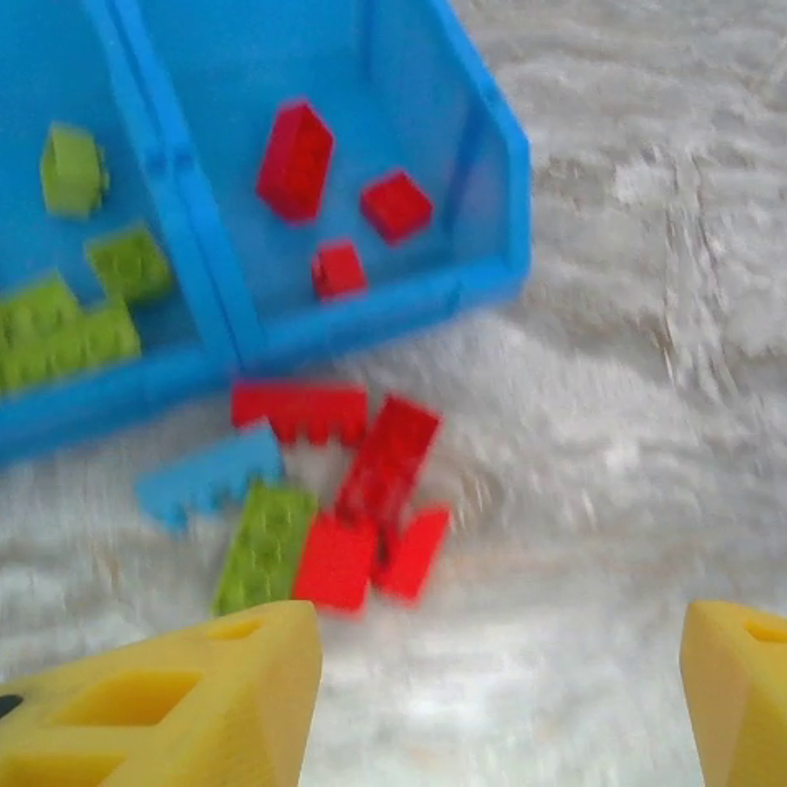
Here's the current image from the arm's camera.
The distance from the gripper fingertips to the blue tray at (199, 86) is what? The fingertips are 42.3 centimeters from the blue tray at (199, 86).
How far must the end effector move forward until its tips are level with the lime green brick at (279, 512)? 17.8 centimeters more.
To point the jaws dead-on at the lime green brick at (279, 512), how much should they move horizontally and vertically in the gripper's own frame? The alignment correction needed for the lime green brick at (279, 512) in the end effector's frame is 10.2 centimeters left and 10.8 centimeters down.
